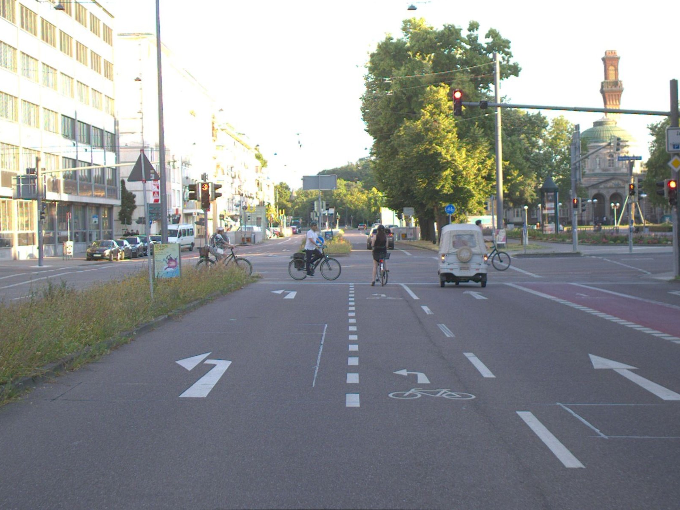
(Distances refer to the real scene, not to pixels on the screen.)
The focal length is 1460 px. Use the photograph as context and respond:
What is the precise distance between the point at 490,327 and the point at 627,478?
14.1m

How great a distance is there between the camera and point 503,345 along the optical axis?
64.3ft

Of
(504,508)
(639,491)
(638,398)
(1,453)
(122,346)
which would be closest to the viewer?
(504,508)

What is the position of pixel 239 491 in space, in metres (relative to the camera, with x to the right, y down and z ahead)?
(-0.60, 1.41, 8.71)

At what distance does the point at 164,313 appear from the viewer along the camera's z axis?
23694 millimetres

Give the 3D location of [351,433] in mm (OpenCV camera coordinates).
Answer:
(90, 1348, 11085)

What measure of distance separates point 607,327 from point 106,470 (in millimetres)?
14811

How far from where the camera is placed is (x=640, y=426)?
38.0ft

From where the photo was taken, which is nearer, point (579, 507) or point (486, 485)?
point (579, 507)

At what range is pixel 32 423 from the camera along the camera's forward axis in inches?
456

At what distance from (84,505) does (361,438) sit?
3166 millimetres

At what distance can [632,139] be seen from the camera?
243ft

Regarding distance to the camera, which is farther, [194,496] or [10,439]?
[10,439]

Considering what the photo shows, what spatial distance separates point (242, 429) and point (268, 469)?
5.59 ft

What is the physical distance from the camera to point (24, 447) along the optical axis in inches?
406

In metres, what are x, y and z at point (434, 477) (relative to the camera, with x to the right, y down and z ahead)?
(0.59, 1.39, 9.16)

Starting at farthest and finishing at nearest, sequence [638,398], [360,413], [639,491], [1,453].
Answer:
[638,398] → [360,413] → [1,453] → [639,491]

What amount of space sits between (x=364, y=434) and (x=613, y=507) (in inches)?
126

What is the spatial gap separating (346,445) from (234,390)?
356cm

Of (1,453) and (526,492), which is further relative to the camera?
(1,453)

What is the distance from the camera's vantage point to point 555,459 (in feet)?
32.6

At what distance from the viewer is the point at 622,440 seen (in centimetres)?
1090

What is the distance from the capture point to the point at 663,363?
17.0 m
